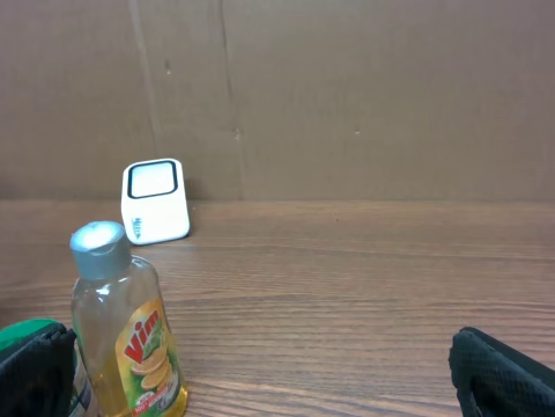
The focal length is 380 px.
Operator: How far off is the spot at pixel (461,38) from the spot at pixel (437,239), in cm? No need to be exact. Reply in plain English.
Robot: As the crow flies, the spot at pixel (437,239) to the spot at pixel (461,38) is 27 cm.
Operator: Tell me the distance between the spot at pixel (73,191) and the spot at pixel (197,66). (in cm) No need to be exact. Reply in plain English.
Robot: The segment joining the spot at pixel (73,191) and the spot at pixel (197,66) has a length of 37 cm.
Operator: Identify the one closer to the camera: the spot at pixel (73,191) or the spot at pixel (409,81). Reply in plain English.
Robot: The spot at pixel (73,191) and the spot at pixel (409,81) differ in depth, and the closer of them is the spot at pixel (409,81).
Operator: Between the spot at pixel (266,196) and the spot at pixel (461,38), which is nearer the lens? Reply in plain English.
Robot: Of the spot at pixel (461,38) and the spot at pixel (266,196), nearest the camera position is the spot at pixel (461,38).
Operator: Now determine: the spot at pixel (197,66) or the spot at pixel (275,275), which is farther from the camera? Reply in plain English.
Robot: Between the spot at pixel (275,275) and the spot at pixel (197,66), the one that lies farther from the camera is the spot at pixel (197,66).
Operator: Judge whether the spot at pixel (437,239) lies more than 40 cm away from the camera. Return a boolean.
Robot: true
